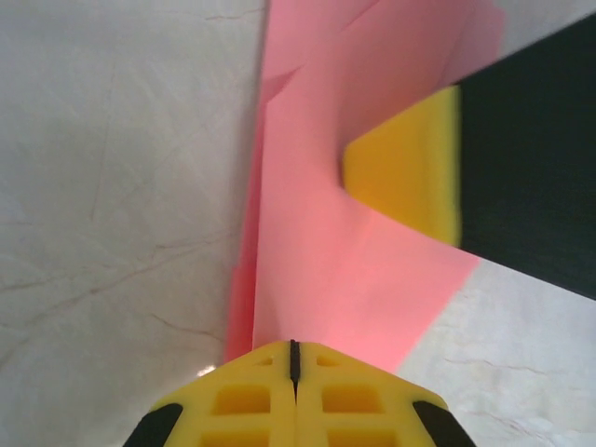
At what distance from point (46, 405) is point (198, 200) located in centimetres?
5.8

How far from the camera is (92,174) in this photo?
80mm

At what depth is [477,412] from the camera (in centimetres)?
16.4

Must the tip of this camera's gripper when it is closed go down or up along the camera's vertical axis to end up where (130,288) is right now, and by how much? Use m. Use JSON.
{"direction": "up", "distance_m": 0.020}

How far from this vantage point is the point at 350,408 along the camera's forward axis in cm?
7.1

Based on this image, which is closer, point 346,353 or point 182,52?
point 182,52

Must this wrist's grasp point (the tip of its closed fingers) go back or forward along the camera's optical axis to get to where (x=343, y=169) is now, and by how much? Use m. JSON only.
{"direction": "forward", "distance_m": 0.017}

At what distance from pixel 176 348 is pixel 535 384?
0.612 ft

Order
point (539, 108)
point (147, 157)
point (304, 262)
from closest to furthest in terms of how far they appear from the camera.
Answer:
point (539, 108), point (147, 157), point (304, 262)

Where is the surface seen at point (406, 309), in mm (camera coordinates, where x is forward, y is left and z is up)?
(133, -42, -31)

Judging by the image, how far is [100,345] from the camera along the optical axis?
0.280 feet

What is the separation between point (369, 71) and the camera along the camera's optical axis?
11.3cm

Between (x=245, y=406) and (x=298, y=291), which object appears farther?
(x=298, y=291)

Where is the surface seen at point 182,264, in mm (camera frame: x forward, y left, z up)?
(92, 28, -10)

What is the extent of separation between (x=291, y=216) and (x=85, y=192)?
0.05m

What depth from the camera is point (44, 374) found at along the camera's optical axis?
0.08 meters

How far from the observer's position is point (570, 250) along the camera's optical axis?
0.222ft

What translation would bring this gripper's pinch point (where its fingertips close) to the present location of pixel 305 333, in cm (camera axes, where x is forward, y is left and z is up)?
(2.0, -0.3, 0.1)

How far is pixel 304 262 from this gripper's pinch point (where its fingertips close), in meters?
0.03

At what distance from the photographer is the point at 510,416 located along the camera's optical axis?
17.9cm

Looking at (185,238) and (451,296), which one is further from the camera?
(451,296)

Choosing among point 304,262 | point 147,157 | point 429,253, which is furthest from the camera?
point 429,253

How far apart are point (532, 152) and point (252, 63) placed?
68 millimetres

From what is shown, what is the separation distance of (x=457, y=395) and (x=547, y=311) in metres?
0.07

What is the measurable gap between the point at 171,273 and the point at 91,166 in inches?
1.22

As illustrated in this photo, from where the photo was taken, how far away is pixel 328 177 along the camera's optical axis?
11.0 cm

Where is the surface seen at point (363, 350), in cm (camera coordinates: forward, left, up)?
(12.5, -2.4, -4.3)
